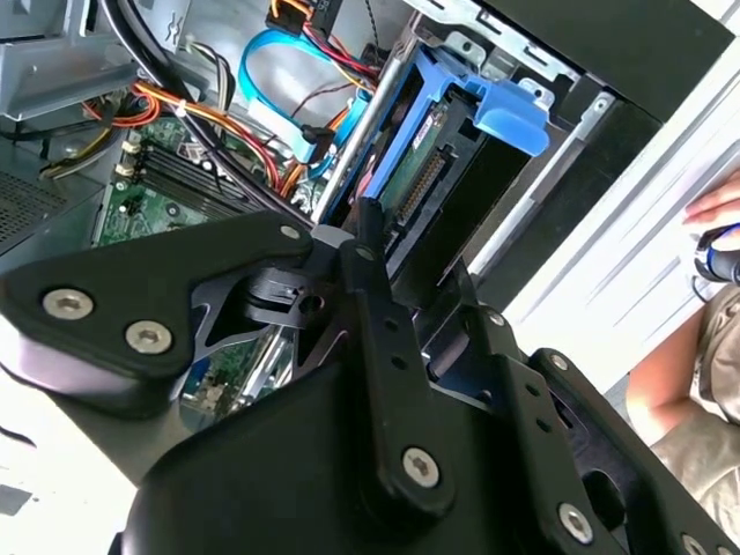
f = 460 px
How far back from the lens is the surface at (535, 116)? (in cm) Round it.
11 centimetres from the camera.
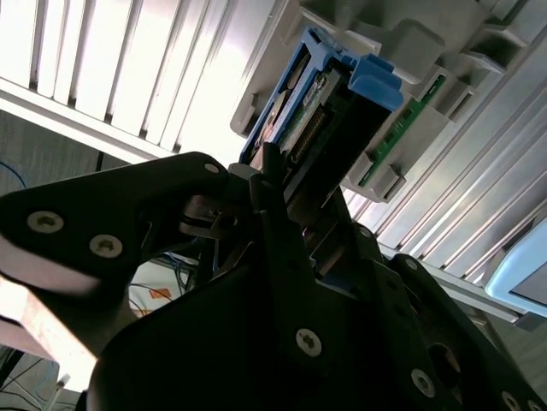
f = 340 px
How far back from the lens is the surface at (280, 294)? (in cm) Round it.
7 centimetres from the camera.
